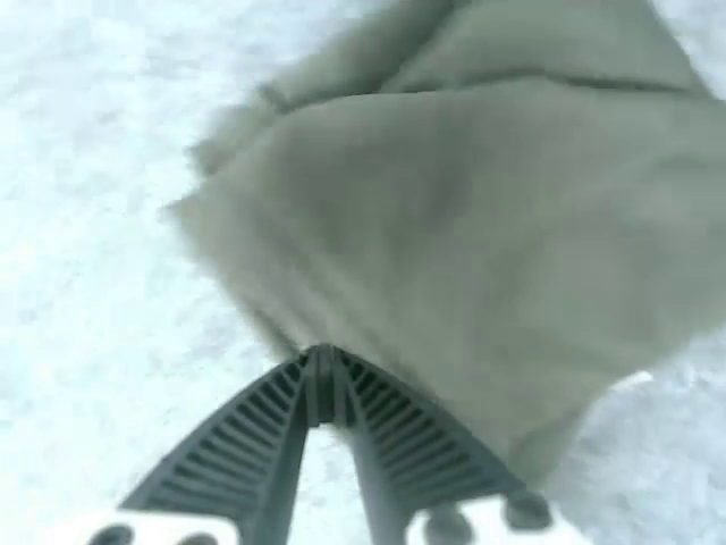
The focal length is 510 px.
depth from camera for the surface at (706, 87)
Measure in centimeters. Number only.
17.7
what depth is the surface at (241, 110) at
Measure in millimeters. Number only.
197
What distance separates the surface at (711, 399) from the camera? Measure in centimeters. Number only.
19.7
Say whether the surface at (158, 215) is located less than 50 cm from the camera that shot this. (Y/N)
Y.
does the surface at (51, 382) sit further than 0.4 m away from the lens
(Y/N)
N.
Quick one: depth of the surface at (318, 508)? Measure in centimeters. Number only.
21.1
